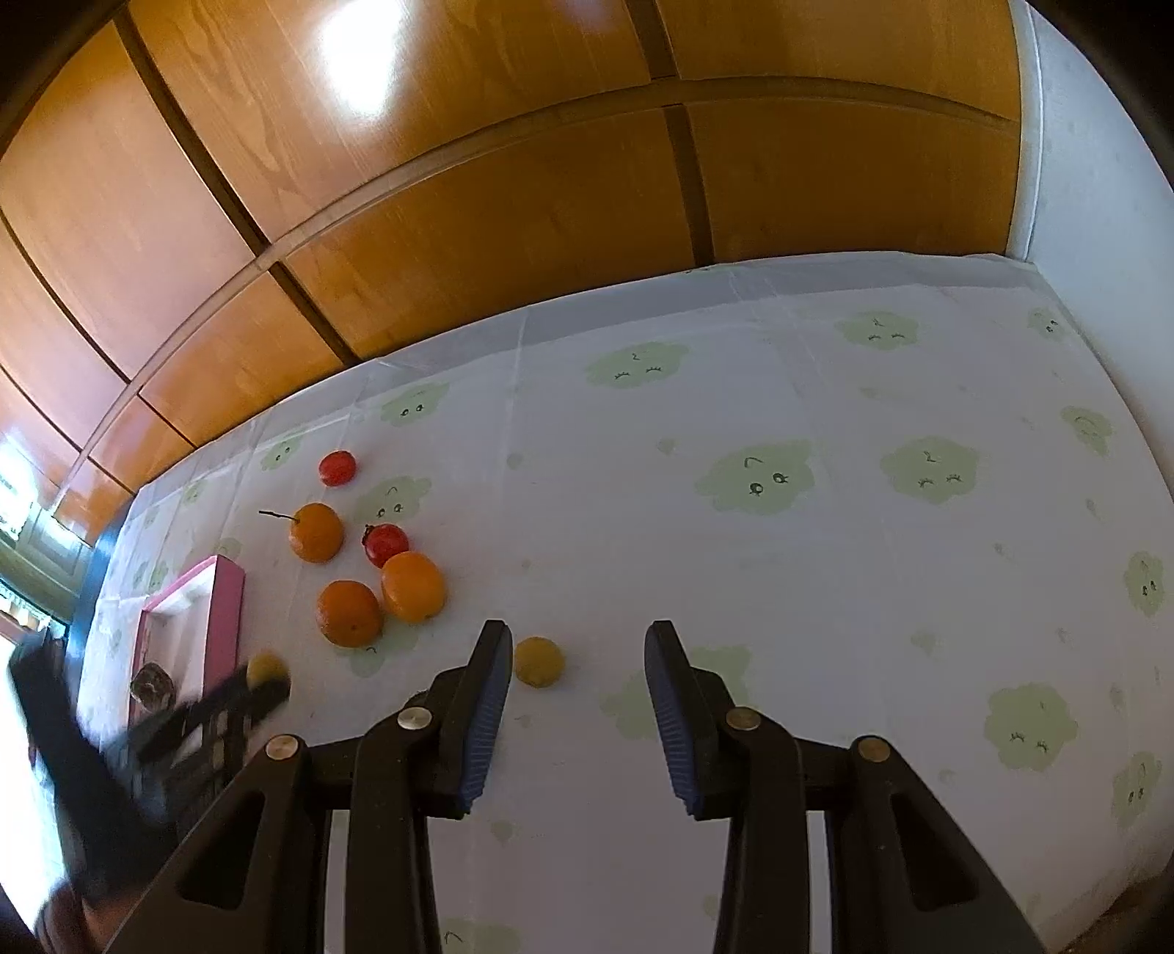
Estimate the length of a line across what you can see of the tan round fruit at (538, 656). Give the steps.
Real span: about 2.3 cm
Edges: (538, 636), (538, 687)
Span in the image = 687 - 636 = 51 px
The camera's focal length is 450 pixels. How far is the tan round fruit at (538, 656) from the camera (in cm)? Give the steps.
Distance from the camera = focal length * real span / span in the image = 450 * 2.3 / 51 = 20.3 cm
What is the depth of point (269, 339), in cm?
39.1
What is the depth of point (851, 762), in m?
0.062
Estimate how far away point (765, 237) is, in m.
0.319
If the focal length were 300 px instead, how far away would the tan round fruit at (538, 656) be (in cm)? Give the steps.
Distance from the camera = focal length * real span / span in the image = 300 * 2.3 / 51 = 13.5 cm
